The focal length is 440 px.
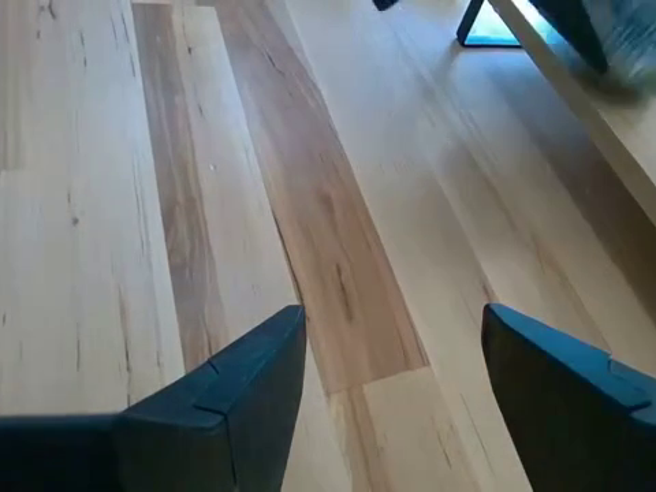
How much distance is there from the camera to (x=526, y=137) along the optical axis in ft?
0.85

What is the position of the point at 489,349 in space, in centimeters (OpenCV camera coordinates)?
(3.7, 2.3, 9.8)

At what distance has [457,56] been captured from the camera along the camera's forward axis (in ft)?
0.95

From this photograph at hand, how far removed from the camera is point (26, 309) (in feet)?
0.51

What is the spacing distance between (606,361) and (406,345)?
10.6cm

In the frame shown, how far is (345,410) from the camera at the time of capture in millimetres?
156

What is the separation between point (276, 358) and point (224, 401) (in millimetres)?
18

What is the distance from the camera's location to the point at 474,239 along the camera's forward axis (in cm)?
20.9

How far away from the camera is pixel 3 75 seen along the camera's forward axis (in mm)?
206

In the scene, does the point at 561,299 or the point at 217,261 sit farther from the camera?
the point at 561,299

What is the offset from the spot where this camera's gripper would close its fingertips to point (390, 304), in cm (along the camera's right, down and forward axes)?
(0.8, 0.5, 7.4)

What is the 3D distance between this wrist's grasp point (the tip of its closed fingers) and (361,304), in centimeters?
7.2

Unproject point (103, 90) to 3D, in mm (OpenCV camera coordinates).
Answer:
(-104, -72, 213)

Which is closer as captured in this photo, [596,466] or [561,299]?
[596,466]

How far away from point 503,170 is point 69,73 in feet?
0.73

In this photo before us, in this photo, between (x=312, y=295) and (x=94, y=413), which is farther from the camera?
(x=312, y=295)

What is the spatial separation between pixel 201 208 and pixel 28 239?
2.43 inches

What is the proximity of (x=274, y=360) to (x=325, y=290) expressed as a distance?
102 millimetres

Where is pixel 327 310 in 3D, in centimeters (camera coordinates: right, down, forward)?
(0.0, 2.5, 17.5)

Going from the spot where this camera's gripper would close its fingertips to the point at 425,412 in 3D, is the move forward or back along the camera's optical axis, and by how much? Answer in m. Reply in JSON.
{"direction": "forward", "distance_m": 0.053}

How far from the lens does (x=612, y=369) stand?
0.07 meters

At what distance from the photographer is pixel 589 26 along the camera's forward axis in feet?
0.62

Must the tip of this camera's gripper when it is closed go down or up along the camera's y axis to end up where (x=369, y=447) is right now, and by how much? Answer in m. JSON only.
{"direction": "down", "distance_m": 0.051}

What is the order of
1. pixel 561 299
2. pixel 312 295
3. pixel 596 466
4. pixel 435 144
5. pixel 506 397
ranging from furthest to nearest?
pixel 435 144 → pixel 561 299 → pixel 312 295 → pixel 506 397 → pixel 596 466

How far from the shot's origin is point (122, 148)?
0.647 ft

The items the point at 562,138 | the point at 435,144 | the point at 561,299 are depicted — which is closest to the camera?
the point at 561,299

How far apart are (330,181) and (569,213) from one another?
0.13 metres
